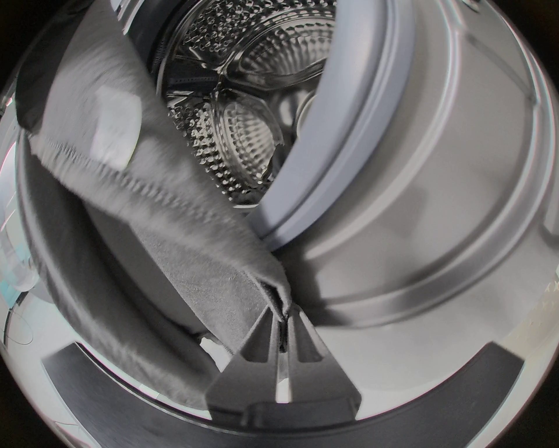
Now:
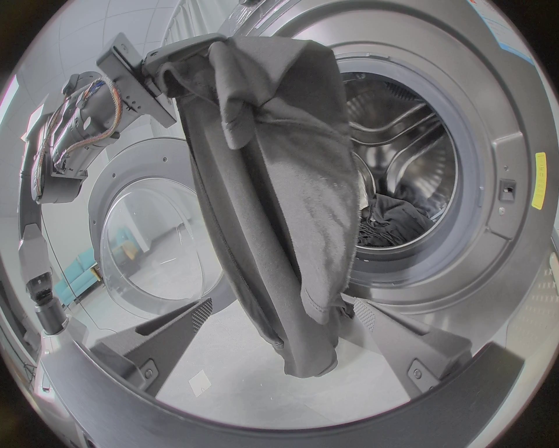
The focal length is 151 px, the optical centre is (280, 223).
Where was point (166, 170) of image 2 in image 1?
out of view
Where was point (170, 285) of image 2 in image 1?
out of view
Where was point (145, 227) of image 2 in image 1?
out of view
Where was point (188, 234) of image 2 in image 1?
out of view
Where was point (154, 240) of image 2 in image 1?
out of view
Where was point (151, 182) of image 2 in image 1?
out of view
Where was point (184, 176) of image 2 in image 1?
out of view
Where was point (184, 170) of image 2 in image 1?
out of view
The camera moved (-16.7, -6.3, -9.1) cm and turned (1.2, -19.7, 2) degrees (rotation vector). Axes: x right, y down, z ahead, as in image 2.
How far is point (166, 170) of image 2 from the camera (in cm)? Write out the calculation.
Same point in image 1: out of view, so can't triangulate
Estimated depth ~ 24.5 cm
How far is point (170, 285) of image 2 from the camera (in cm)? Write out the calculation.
Same point in image 1: out of view, so can't triangulate
Estimated depth ~ 31.4 cm
